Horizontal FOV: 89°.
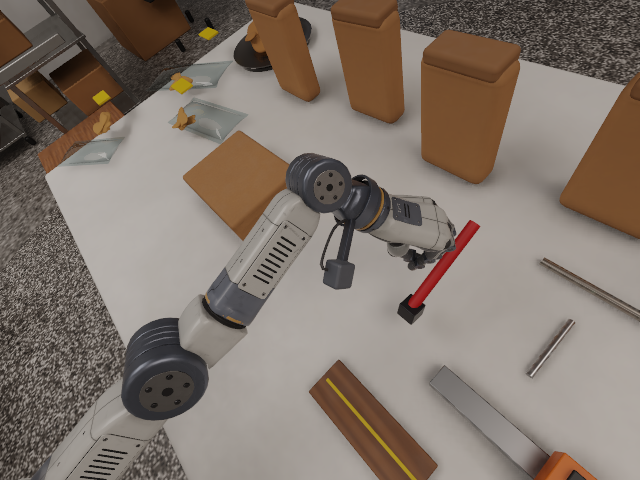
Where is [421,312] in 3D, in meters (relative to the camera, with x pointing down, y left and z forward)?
(0.123, -0.172, 0.547)

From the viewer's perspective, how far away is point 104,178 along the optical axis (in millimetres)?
1120

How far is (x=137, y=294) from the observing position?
823 mm

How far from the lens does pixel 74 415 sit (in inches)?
60.08

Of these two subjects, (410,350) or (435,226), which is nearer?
(435,226)

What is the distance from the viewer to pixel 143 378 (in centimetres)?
30.7

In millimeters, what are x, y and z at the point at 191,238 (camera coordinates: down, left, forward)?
(-4, 346, 870)

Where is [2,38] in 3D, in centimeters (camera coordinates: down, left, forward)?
(-125.9, 198.4, 201.9)

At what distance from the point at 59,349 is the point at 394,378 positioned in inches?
77.32

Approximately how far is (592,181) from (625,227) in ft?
0.357

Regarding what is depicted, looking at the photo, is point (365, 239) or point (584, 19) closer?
point (365, 239)

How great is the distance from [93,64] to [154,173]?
6.734 ft

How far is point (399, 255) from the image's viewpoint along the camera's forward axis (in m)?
0.419

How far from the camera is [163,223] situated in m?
0.928

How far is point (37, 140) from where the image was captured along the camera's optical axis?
9.966ft

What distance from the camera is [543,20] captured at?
2.016 m

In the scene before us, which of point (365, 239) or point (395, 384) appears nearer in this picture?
point (395, 384)

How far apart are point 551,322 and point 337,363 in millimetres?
376

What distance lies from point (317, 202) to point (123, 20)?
3755 millimetres

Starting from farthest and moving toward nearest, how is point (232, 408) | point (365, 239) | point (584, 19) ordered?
1. point (584, 19)
2. point (365, 239)
3. point (232, 408)

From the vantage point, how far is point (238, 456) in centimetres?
57.7

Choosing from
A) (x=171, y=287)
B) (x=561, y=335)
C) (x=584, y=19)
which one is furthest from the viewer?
(x=584, y=19)

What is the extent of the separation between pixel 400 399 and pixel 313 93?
0.870 meters
